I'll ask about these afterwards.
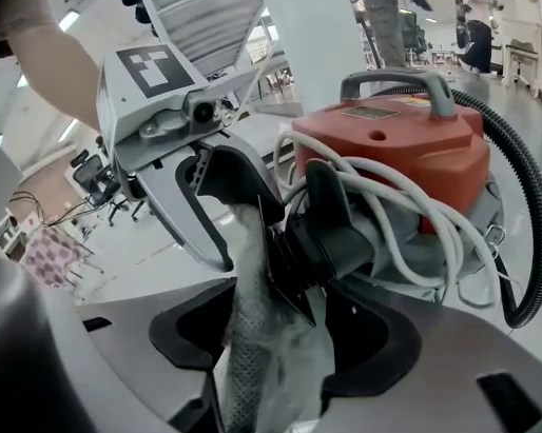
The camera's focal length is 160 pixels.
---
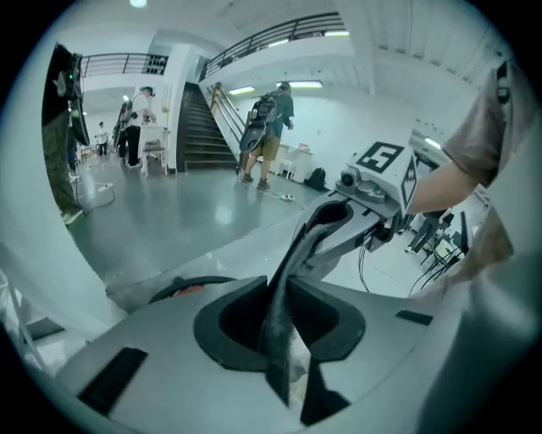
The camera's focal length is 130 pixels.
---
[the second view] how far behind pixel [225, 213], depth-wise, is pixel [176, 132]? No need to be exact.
25cm
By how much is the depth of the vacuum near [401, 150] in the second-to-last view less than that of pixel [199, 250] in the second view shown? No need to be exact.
67cm
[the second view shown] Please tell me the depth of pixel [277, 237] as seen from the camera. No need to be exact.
113cm
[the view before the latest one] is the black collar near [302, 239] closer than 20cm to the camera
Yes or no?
yes
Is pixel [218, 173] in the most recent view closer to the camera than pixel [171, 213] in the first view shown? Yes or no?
no
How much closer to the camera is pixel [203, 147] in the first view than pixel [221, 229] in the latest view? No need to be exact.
83cm
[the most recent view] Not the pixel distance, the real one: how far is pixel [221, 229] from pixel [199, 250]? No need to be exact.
26cm
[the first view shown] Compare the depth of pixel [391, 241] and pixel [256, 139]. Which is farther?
pixel [256, 139]
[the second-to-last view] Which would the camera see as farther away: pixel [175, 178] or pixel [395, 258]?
pixel [175, 178]
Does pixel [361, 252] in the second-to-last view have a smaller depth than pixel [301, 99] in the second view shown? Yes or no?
yes
